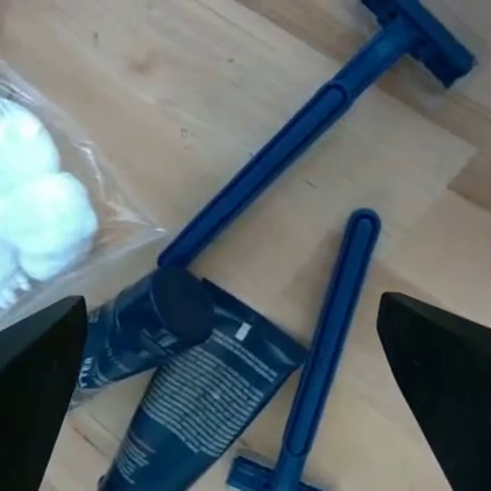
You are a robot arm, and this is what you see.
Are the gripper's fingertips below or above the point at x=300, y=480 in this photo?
Above.

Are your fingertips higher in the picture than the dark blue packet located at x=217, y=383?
Yes.

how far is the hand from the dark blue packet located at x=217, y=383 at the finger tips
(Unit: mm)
About 63 mm.

